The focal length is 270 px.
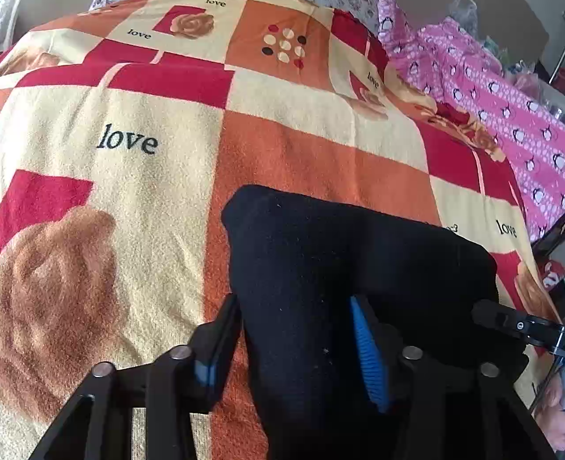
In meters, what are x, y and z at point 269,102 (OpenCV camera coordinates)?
(-0.013, -0.126, 0.250)

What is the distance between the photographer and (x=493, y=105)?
2.388 feet

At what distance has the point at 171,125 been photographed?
203mm

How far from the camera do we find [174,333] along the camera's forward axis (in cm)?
12.3

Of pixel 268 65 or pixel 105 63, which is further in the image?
pixel 268 65

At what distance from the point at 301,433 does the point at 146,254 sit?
4.94 inches

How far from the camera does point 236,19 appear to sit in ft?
1.73

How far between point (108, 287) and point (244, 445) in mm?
107

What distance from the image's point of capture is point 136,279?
0.14 m

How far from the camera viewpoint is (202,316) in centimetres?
13.5

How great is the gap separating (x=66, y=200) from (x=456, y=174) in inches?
17.27

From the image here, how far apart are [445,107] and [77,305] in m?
1.18

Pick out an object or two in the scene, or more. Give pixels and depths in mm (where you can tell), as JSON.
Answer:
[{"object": "black pants", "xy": [341, 249]}, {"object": "patterned blanket", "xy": [119, 146], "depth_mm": 179}]

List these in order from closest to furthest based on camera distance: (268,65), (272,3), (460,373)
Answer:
(460,373)
(268,65)
(272,3)

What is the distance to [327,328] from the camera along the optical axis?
0.331ft

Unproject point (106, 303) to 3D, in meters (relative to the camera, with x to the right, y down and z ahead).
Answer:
(-0.094, 0.038, 0.119)

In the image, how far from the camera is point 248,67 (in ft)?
1.55

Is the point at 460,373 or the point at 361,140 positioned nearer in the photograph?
the point at 460,373
